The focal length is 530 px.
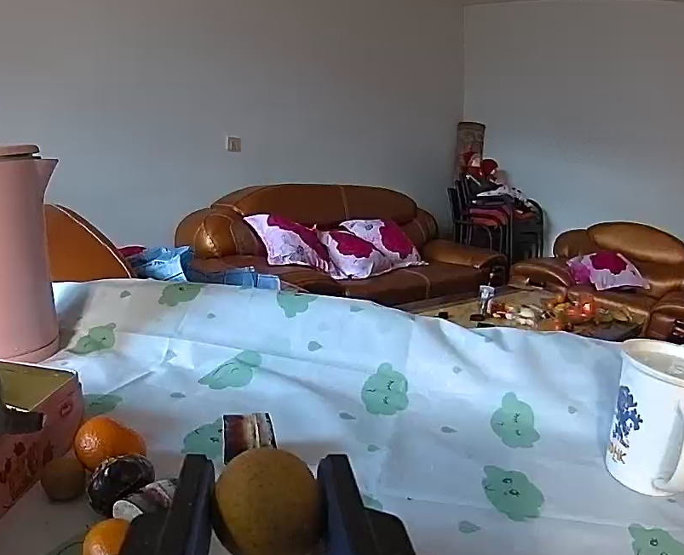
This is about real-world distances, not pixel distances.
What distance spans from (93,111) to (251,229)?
1074 millimetres

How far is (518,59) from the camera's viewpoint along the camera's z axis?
430.3 cm

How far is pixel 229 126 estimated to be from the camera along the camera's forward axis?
9.992 feet

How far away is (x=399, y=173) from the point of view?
4.185 m

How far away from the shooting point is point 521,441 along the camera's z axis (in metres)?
0.402

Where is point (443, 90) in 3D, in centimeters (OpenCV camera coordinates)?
(95.3, -169.7, 449.5)

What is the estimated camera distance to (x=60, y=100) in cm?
228.7

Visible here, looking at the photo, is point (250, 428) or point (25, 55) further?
point (25, 55)

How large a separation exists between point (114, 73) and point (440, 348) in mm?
2645

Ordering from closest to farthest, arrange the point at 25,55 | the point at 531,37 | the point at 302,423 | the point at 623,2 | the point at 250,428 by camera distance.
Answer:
the point at 250,428
the point at 302,423
the point at 25,55
the point at 623,2
the point at 531,37

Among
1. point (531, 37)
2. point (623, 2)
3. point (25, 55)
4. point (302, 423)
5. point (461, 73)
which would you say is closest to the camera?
point (302, 423)

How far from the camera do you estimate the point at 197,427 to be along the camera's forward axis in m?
0.380

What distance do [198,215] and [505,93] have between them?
3.137m

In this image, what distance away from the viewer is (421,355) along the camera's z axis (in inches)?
19.17

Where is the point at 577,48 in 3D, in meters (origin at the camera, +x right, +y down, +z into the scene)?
(2.089, -1.995, 3.902)

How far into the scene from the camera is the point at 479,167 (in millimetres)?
4356

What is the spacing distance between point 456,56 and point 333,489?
16.808 feet

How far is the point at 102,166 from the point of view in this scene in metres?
2.520

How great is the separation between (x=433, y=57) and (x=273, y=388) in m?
4.498

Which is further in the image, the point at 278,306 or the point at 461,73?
the point at 461,73

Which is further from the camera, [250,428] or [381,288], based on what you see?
[381,288]

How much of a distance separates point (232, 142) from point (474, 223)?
205.8cm

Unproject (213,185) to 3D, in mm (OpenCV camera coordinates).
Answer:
(-751, -555, 3024)
